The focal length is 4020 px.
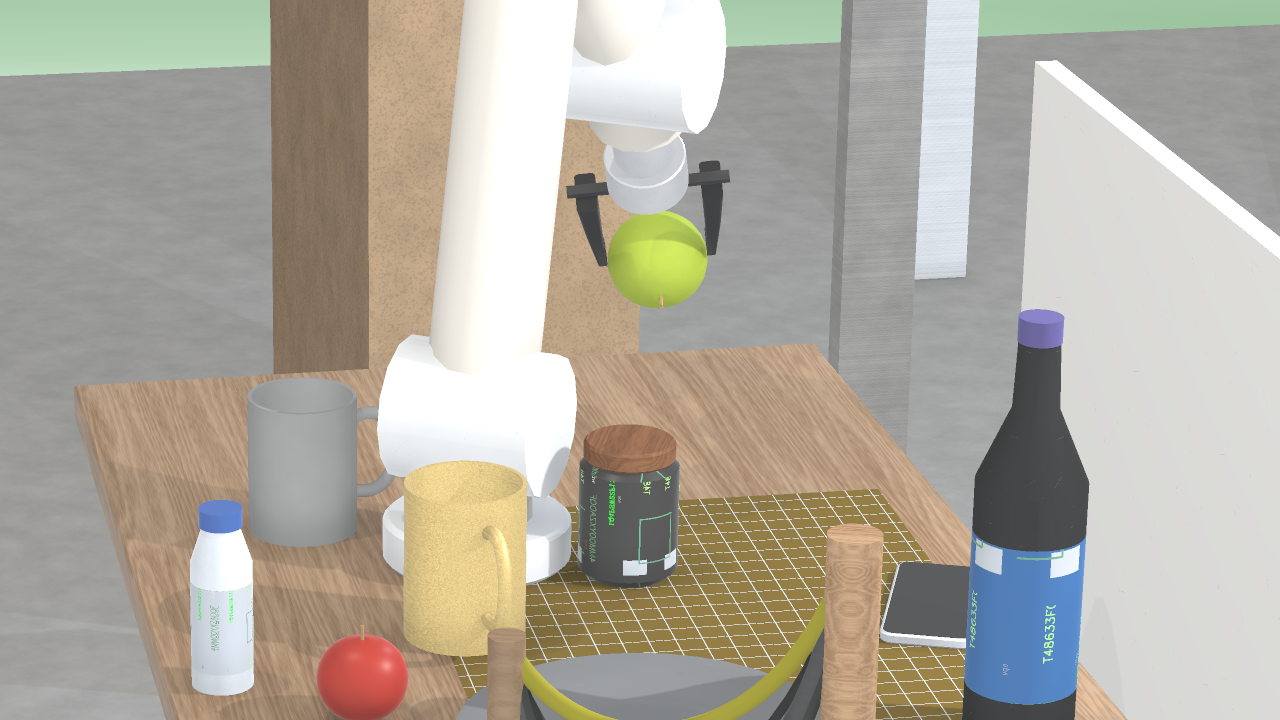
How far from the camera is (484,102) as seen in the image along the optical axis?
2.93m

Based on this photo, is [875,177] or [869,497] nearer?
[869,497]

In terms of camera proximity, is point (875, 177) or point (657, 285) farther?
point (875, 177)

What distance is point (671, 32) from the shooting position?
9.993ft

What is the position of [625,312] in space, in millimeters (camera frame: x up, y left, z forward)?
(56, 17, 4723)

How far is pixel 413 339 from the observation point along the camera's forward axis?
298.5 centimetres

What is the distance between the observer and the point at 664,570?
297.4cm

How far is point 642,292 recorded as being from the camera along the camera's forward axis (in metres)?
3.32

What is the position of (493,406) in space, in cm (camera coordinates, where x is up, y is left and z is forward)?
(-3.4, 10.7, 292.6)

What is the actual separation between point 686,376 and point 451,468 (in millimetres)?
561

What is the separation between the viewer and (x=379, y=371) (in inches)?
134.28

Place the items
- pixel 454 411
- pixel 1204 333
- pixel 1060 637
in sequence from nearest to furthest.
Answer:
1. pixel 1060 637
2. pixel 454 411
3. pixel 1204 333

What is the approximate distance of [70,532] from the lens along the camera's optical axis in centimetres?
514.9

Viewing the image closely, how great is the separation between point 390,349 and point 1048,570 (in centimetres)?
209.2

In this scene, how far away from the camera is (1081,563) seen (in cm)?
268.0

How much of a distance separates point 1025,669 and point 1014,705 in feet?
0.09

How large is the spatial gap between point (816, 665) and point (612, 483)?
2.734 feet
